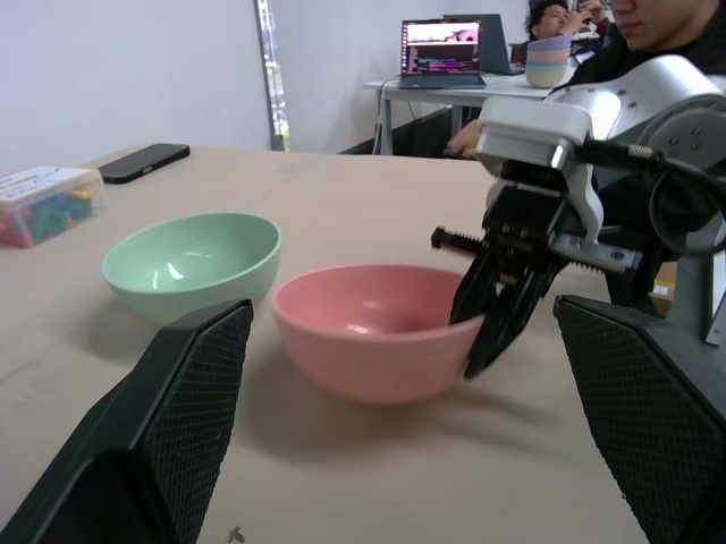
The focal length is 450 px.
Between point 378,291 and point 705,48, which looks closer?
point 378,291

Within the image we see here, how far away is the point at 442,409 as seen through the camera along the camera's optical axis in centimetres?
25.7

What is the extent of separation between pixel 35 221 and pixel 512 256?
52.3 cm

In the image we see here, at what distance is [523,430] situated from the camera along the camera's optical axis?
24.2cm

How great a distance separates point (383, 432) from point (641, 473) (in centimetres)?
18.8

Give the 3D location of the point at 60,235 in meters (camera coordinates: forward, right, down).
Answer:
(0.521, -0.357, -0.047)

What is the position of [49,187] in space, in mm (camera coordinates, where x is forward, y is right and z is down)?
(513, -365, -101)

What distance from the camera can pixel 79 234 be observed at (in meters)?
0.521

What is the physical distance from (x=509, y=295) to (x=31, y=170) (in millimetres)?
625

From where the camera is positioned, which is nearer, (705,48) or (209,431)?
(209,431)

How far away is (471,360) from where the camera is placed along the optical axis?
0.804ft

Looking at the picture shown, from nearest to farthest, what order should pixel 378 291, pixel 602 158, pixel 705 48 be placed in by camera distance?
1. pixel 602 158
2. pixel 378 291
3. pixel 705 48

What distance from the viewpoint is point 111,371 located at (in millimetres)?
309

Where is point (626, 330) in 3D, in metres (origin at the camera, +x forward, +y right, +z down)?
(0.076, 0.045, 0.010)

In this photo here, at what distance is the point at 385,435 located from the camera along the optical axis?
24.6 cm

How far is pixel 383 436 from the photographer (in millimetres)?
246

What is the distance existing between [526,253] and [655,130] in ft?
0.352

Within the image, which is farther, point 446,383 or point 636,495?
point 446,383

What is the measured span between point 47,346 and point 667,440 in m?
0.396

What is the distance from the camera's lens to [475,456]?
232 millimetres

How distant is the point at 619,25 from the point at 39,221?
1.029 meters

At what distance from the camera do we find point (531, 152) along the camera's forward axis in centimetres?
20.9

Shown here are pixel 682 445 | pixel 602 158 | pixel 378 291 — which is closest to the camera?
pixel 682 445
